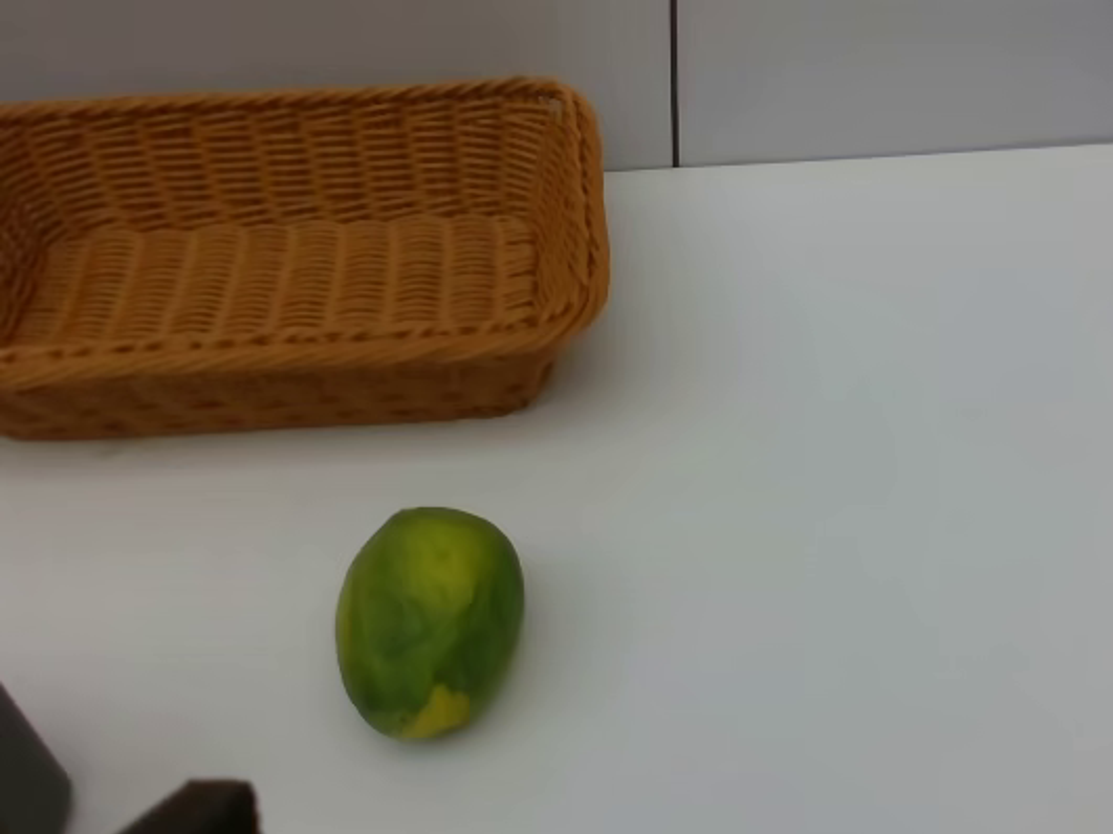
Question: What's the green fruit's width in centimeters?
Answer: roughly 6.1cm

Question: In the actual world, the tan basket seen at (286, 256) is how far from the green fruit seen at (430, 598) in centimeters?
Answer: roughly 28.3cm

